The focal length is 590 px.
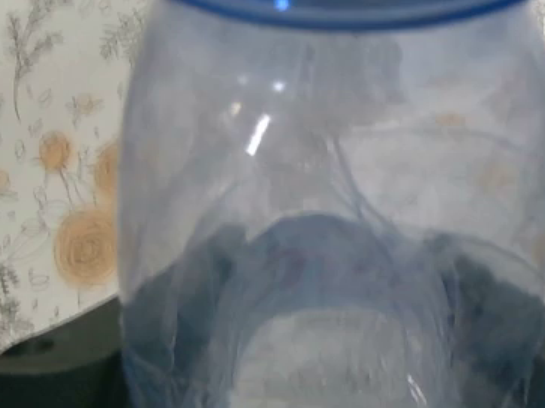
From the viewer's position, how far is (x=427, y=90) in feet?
0.965

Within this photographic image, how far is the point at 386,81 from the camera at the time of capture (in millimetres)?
297

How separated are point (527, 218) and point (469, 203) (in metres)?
0.029

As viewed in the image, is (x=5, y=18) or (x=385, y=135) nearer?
(x=385, y=135)

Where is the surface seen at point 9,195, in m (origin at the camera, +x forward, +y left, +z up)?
(0.322, 0.136, 0.005)

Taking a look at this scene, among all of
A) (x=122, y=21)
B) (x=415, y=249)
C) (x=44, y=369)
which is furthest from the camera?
(x=122, y=21)

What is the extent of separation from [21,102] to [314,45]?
161 mm

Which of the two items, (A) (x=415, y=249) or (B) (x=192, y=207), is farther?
(B) (x=192, y=207)

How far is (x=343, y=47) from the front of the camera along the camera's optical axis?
0.304m

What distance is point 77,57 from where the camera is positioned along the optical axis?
0.326 metres

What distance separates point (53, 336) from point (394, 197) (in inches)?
8.27

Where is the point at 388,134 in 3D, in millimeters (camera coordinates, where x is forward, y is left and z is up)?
(286, -57, 34)

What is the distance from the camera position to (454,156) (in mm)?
279

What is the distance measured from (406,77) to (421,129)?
3.1cm

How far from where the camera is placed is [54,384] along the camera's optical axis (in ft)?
0.178

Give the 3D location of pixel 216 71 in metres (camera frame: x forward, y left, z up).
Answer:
(0.315, 0.029, 0.071)

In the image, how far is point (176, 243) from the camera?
0.297m

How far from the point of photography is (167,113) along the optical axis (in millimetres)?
317

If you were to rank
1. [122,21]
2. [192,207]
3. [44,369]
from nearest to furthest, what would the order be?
[44,369], [192,207], [122,21]

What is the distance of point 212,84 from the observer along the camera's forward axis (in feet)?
1.029

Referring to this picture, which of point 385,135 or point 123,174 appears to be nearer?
point 385,135

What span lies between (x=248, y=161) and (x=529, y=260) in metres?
0.143

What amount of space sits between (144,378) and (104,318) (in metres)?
0.017
